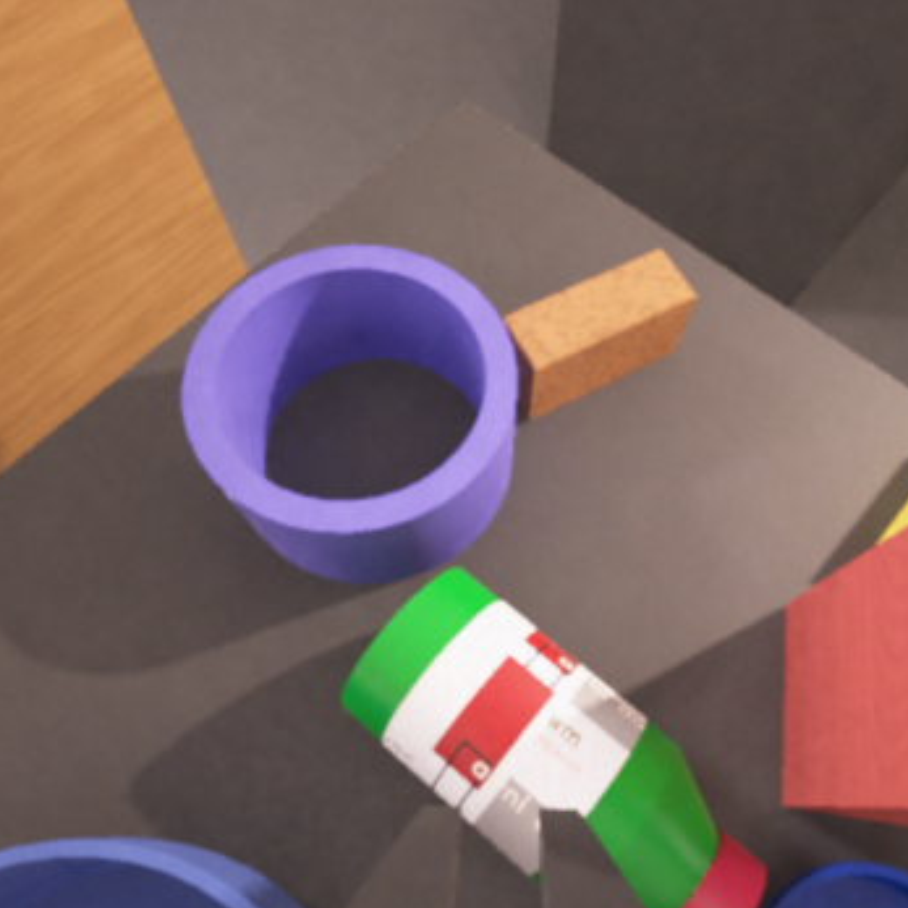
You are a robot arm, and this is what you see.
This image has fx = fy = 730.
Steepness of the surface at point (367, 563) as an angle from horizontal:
90°
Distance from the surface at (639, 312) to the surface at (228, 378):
5.1 inches
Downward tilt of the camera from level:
64°
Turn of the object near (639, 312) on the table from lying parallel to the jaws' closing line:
30°
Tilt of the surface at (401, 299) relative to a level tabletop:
90°
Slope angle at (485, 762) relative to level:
29°
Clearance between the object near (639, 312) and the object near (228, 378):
0.2 inches
